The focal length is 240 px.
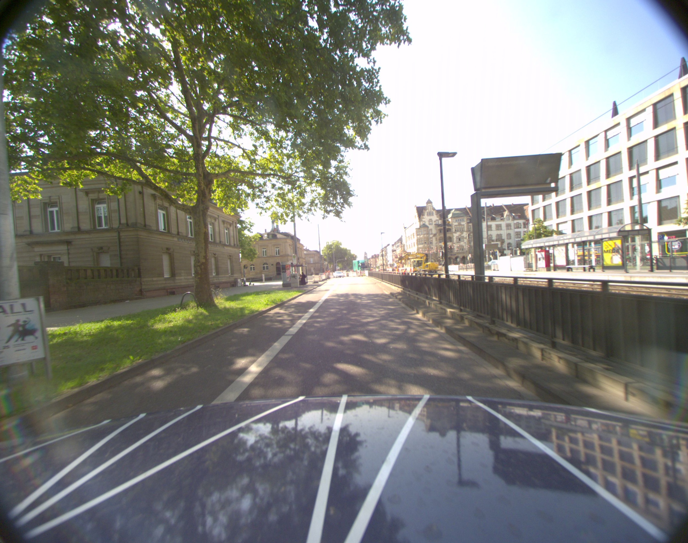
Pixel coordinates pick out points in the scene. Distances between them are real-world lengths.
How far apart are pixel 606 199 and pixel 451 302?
44.4 m

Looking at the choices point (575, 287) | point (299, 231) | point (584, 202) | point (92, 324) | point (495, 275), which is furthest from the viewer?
point (584, 202)

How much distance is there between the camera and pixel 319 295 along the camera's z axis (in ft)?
54.9

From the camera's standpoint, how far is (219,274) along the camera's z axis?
27917 mm

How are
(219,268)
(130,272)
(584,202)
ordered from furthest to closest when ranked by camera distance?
(584,202), (219,268), (130,272)

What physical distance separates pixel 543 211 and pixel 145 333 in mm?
58214

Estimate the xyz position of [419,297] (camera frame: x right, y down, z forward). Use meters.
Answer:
(2.99, 0.92, 9.76)

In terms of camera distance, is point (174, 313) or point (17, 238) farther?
point (17, 238)

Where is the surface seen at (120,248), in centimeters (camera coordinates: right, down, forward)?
(-1635, -184, 1753)

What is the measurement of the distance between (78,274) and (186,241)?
31.2 ft

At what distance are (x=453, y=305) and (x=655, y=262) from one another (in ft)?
55.9

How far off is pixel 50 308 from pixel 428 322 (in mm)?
18149

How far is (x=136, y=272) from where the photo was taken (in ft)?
57.0

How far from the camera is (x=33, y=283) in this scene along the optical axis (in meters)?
11.8

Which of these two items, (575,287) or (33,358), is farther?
(575,287)

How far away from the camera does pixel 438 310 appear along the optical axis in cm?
736

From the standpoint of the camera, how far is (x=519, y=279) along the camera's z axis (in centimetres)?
1903

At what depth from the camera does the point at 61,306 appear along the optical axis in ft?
41.5

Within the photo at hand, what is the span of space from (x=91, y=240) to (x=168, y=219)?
5077mm

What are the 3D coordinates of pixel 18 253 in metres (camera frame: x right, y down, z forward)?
(-24.15, -1.52, 17.87)

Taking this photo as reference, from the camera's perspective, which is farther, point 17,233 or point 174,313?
point 17,233

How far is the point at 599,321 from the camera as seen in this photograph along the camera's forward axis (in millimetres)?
2584

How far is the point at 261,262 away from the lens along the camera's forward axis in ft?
199
